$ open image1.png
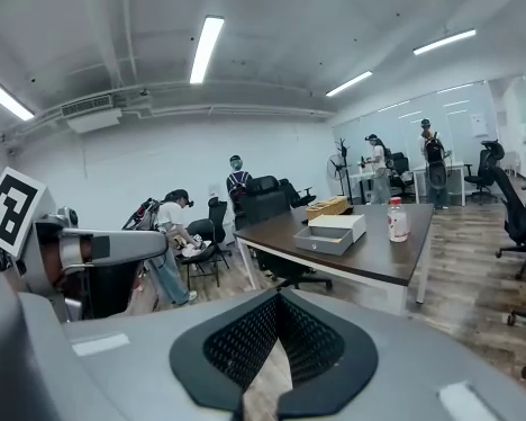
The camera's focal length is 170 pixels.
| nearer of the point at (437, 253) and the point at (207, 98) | The point at (437, 253) |
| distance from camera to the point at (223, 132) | 3.59m |
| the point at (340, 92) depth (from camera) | 4.10m |
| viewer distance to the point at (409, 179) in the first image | 3.03m |
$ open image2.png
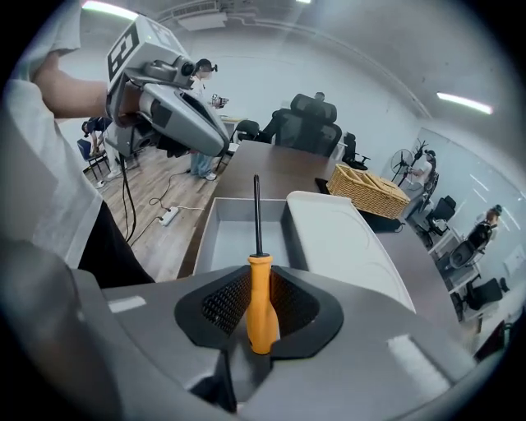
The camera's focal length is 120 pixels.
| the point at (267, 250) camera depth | 0.19m |
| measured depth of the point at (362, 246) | 0.14m |
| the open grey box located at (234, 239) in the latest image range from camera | 0.20m |
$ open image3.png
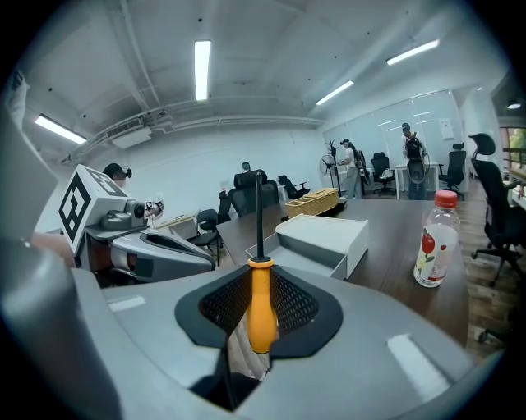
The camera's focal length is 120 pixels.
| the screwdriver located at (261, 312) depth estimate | 0.09m |
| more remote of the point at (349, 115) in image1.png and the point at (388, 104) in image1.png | The point at (349, 115) in image1.png |
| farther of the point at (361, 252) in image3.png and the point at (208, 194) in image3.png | The point at (208, 194) in image3.png |
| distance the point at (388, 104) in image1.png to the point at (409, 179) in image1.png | 1.97m |
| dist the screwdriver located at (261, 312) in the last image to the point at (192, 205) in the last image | 3.32m |
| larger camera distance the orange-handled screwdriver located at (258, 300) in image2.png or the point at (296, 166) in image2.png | The point at (296, 166) in image2.png |
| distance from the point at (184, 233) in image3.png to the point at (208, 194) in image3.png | 1.13m |
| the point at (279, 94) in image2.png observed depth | 2.10m |
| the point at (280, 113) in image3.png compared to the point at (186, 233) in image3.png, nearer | The point at (186, 233) in image3.png |
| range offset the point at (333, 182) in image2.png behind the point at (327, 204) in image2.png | 0.18m |
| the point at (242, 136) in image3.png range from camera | 3.25m |
